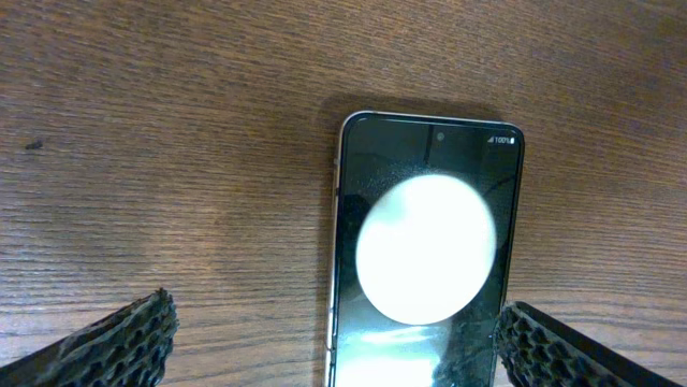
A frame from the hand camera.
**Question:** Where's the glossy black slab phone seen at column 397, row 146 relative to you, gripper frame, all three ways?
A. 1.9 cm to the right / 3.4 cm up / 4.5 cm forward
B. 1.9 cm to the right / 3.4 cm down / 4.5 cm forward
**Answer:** A

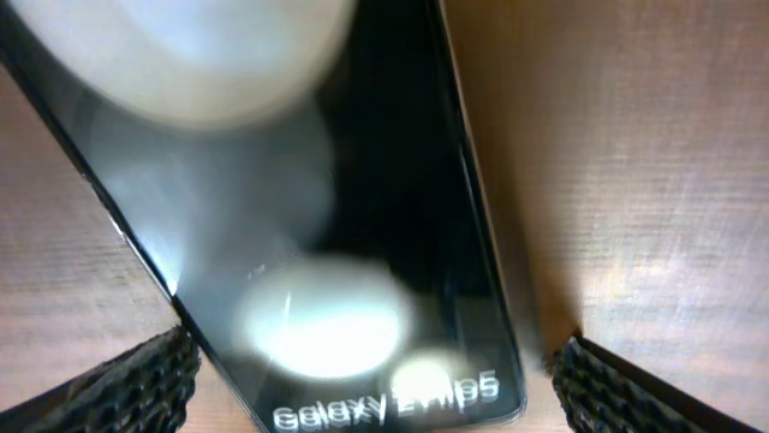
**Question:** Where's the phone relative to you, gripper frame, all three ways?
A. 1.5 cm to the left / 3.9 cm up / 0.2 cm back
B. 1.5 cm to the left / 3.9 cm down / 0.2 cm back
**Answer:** A

